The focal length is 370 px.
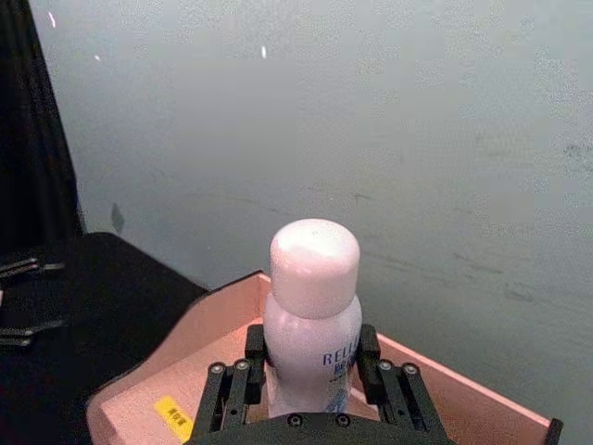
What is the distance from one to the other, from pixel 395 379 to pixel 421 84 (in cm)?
25.2

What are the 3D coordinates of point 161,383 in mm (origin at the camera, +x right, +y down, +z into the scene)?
(-116, 140, 317)

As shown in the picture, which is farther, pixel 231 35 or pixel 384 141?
pixel 231 35

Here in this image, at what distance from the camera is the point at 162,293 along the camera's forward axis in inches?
24.01

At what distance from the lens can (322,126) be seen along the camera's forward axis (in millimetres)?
380

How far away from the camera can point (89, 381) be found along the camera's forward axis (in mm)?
428

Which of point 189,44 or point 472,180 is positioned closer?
point 472,180

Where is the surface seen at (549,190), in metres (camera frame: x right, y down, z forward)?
(0.186, -0.023, 0.263)

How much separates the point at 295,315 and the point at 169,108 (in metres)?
0.511

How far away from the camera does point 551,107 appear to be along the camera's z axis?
0.249 meters

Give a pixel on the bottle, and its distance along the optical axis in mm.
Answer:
(314, 307), 126 mm

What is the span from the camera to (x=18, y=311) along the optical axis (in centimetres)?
56.0

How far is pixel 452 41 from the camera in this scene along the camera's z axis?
277mm

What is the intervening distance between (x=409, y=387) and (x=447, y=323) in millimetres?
245

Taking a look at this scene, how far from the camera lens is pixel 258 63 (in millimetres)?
413

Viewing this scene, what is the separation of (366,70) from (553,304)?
0.249 metres

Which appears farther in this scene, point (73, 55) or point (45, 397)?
point (73, 55)

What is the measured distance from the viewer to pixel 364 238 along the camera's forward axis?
384 mm
